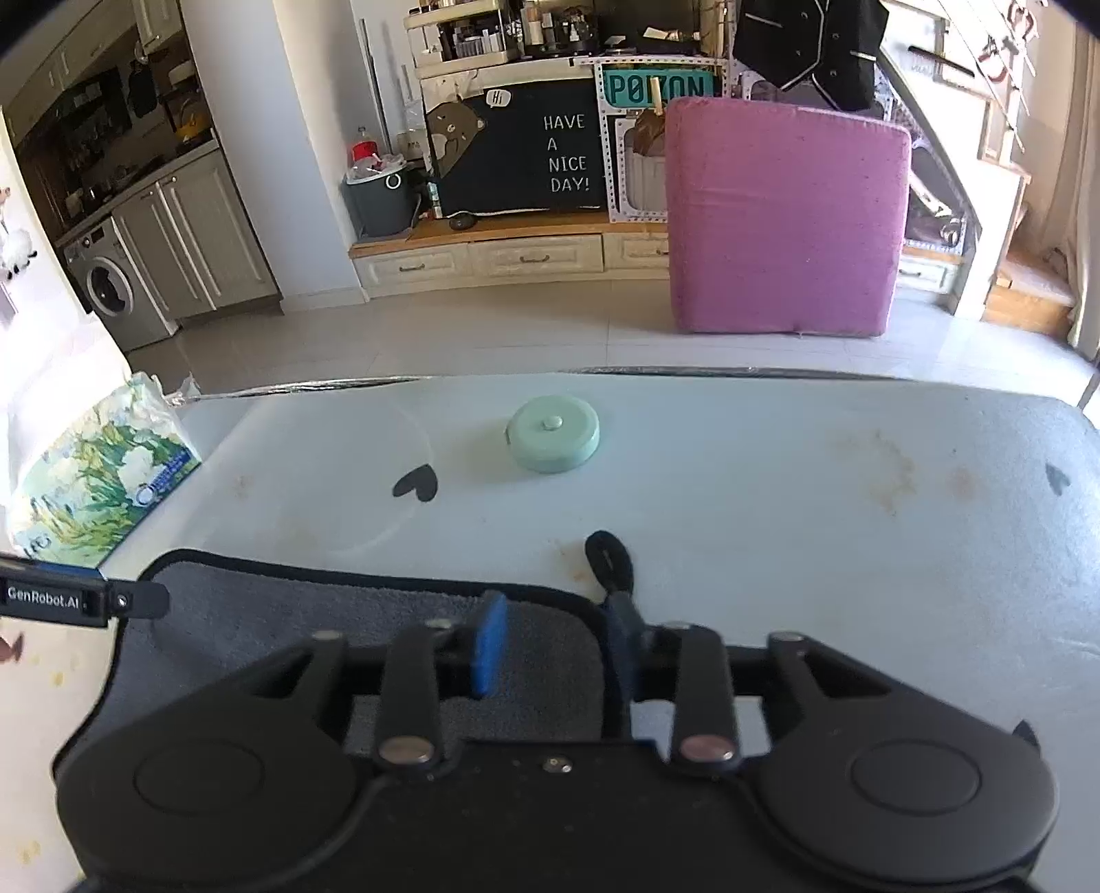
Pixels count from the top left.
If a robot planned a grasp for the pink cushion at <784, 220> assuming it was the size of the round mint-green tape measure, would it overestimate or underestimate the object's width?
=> underestimate
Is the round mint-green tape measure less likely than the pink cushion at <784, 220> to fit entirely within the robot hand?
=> no
